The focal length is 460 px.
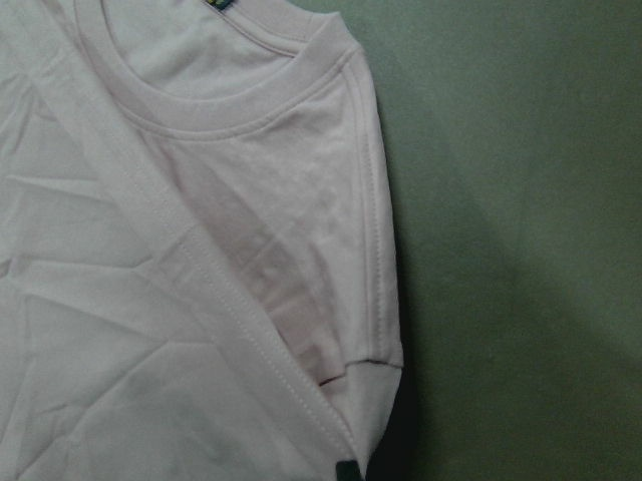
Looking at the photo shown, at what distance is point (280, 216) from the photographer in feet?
0.68

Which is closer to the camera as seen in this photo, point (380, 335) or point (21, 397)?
point (380, 335)

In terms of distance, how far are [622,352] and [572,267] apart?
0.04 meters

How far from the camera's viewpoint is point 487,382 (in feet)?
0.59

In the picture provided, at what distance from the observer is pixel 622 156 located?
17.8 centimetres

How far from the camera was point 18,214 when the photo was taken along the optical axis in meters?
0.24

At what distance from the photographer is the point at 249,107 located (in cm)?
21.6

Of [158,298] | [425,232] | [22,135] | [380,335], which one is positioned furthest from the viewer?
[22,135]

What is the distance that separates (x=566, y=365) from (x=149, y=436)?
0.581 ft

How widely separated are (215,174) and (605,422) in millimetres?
188

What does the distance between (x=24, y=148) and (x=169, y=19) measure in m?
0.10

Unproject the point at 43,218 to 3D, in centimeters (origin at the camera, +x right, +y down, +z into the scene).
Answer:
(-14.3, -1.0, 23.7)

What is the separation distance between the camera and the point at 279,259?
206 mm

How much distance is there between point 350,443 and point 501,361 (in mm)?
67

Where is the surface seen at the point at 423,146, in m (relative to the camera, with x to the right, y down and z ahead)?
(0.043, -0.039, 0.196)

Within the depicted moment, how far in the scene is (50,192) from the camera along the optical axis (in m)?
0.24

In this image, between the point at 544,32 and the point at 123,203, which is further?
the point at 123,203

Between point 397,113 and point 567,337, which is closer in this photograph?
point 567,337

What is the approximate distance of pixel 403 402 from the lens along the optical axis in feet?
0.61

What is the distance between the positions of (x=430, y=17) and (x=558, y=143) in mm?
77

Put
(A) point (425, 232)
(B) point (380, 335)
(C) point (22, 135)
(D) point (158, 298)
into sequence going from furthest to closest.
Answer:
(C) point (22, 135), (D) point (158, 298), (A) point (425, 232), (B) point (380, 335)

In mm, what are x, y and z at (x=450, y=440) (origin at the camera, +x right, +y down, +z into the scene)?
(50, 78, 180)

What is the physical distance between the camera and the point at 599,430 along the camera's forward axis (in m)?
0.17
